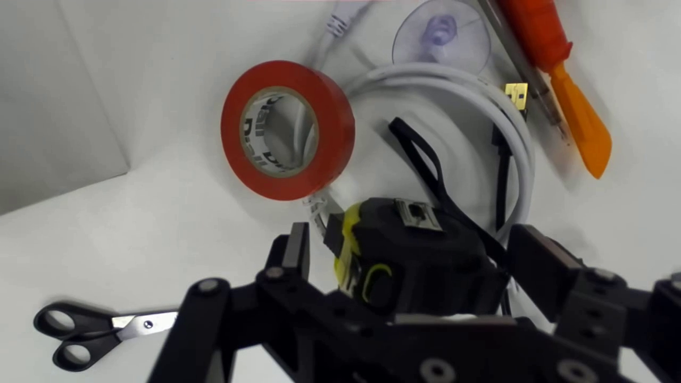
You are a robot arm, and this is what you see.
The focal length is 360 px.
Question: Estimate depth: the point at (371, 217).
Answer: Approx. 15.9 centimeters

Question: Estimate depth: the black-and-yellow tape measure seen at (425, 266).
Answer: Approx. 13.9 centimeters

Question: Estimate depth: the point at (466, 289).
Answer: Approx. 14.5 centimeters

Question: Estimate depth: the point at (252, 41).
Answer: Approx. 19.0 centimeters

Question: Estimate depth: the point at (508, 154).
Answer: Approx. 19.0 centimeters

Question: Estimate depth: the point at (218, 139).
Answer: Approx. 20.6 centimeters

